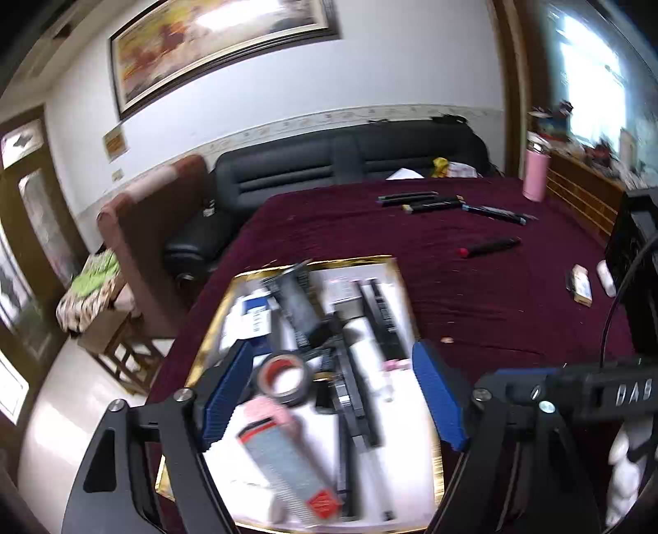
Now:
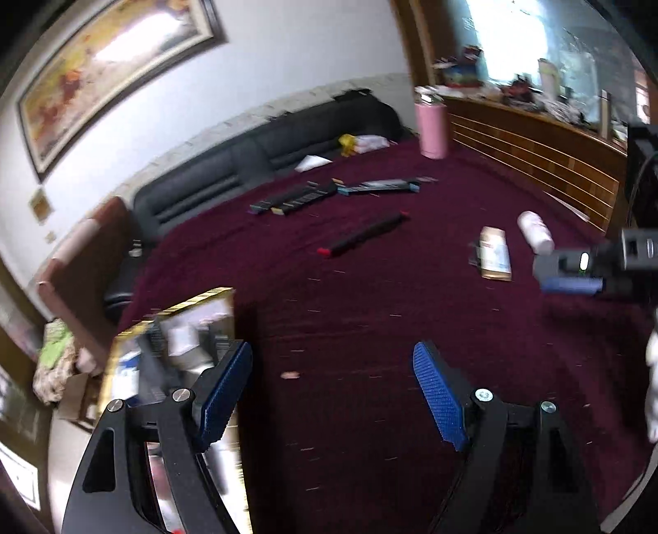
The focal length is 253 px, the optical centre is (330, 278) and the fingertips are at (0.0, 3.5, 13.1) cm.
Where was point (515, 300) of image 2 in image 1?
[593, 321]
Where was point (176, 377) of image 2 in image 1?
[335, 321]
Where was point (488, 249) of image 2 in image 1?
[578, 281]
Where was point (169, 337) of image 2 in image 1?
[320, 285]
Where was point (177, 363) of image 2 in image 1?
[332, 310]
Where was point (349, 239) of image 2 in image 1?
[478, 247]
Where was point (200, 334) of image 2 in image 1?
[358, 290]
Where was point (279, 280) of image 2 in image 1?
[421, 265]
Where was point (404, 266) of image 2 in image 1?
[523, 279]
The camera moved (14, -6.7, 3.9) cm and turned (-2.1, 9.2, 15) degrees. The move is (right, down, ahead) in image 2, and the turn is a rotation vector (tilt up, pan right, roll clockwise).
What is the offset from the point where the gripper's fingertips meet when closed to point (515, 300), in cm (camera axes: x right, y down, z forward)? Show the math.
Match in image 1: (593, 321)
Lens distortion: too large to triangulate
Depth ~ 22.5 cm
Right of the camera ~ 20.6 cm
Down from the camera ~ 2.5 cm
Offset = (right, down, depth) - fingertips = (20.6, 2.5, 22.5) - (0.0, 3.5, 13.1) = (20.6, -1.0, 9.4) cm
Between the fingers? no
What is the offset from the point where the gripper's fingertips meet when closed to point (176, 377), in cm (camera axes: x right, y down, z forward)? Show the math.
Match in image 1: (335, 321)
Lens distortion: too large to triangulate
Depth ~ 22.2 cm
Right of the camera ~ -16.7 cm
Down from the camera ~ 10.8 cm
Offset = (right, down, depth) - fingertips = (-16.7, 10.8, 22.2) - (0.0, 3.5, 13.1) = (-16.7, 7.3, 9.1) cm
Between the fingers? no
